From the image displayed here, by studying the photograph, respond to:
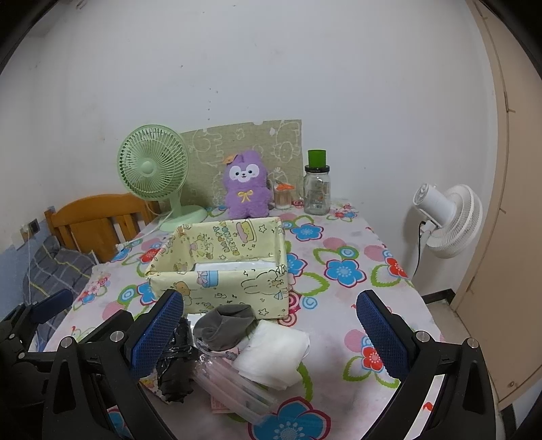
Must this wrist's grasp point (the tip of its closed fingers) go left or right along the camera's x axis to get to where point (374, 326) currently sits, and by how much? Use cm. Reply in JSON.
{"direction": "right", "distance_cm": 4.9}

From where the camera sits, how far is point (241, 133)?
2.056 ft

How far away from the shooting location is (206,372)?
0.622 ft

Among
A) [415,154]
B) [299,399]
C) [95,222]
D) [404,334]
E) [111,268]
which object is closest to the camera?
[404,334]

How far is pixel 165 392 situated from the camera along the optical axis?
0.15 m

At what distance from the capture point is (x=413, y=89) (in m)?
0.50

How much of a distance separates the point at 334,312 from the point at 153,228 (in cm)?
57.6

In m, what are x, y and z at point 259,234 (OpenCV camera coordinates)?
(-0.017, 0.005, 0.380)

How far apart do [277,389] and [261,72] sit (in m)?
0.77

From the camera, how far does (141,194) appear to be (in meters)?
0.50

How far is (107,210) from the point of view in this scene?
719 mm

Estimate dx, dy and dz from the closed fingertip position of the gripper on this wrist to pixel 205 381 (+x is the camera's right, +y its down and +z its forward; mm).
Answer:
(-72, 130, 51)

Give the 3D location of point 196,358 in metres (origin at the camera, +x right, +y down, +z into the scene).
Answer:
(-0.085, 0.147, 0.198)

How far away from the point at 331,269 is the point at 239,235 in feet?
0.61

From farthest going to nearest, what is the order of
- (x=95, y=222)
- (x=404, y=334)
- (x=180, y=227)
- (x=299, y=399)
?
(x=95, y=222), (x=180, y=227), (x=299, y=399), (x=404, y=334)

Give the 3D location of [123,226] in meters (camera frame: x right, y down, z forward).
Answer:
(-0.647, -0.023, 0.758)

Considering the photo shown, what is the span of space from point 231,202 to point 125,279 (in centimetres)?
36.1

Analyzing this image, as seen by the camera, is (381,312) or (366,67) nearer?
(381,312)

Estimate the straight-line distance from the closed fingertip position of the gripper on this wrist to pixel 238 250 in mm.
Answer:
270

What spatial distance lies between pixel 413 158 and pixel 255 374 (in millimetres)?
840

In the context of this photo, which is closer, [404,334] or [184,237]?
[404,334]

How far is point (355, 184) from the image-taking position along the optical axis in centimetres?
69.1

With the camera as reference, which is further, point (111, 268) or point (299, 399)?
point (111, 268)

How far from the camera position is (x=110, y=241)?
798 millimetres

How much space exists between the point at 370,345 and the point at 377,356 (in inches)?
0.85

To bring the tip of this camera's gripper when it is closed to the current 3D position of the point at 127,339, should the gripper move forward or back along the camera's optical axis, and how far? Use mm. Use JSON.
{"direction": "back", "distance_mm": 69}

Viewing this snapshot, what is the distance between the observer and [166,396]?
5.96 inches
